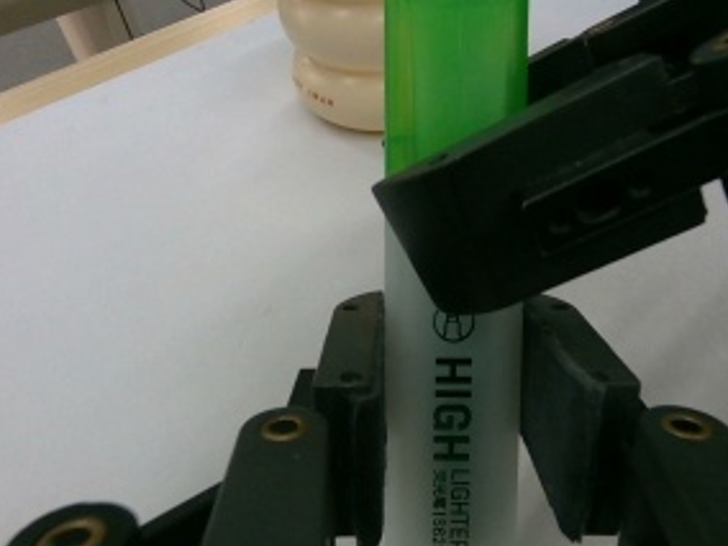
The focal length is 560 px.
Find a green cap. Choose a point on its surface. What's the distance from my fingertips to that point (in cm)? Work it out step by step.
Where the fingertips would meet: pixel (452, 337), depth ≈ 11.4 cm
Green cap: pixel (455, 70), depth ≈ 7.7 cm
Forward = object depth − fingertip depth = 7.7 − 11.4 = -3.7 cm
Right of the fingertips ≈ -0.3 cm
Down from the fingertips ≈ -3.9 cm
Total distance = √(forward² + right² + down²) = √((-3.7)² + (-0.3)² + (-3.9)²) = 5.4 cm
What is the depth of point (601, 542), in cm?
15.8
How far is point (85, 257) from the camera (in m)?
0.249
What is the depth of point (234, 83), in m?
0.344
